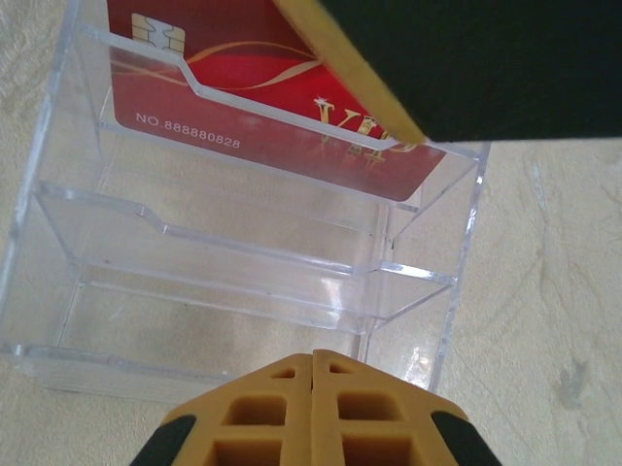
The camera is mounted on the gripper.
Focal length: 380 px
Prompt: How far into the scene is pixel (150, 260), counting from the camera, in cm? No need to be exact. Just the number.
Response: 13

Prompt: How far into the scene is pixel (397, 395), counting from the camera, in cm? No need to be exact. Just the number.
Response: 7

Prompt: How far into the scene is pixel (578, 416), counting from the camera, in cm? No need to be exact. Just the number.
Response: 16

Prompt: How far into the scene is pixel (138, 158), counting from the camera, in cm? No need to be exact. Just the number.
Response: 13

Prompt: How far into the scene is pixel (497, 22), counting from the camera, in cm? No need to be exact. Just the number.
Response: 3

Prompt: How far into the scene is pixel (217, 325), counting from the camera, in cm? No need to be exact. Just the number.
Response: 13

